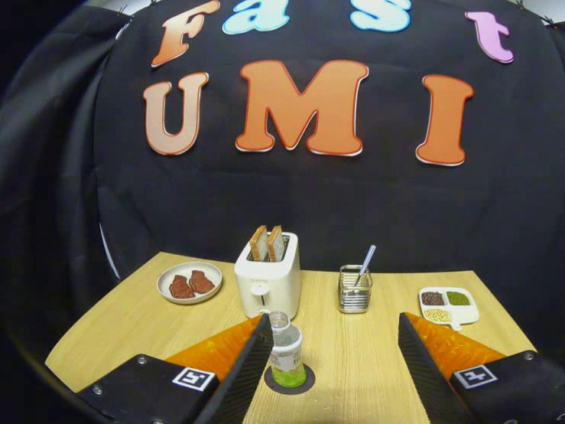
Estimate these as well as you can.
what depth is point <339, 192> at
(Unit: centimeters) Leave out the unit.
64.0
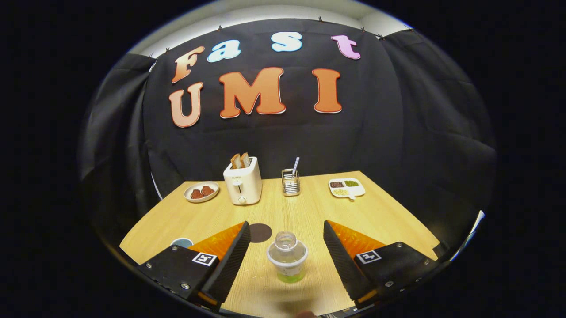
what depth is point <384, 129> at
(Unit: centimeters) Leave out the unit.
66.8
